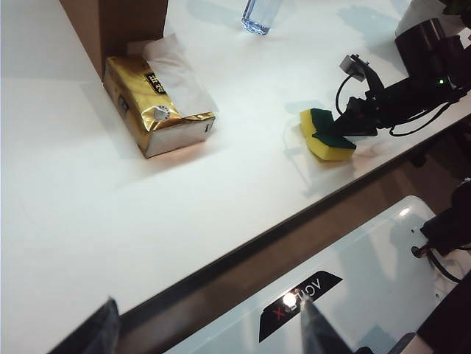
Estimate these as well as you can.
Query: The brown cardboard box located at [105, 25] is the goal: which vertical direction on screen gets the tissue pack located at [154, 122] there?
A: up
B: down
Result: A: up
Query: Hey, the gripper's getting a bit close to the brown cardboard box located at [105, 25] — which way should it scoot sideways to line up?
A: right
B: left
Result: B: left
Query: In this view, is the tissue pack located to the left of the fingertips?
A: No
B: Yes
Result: B: Yes
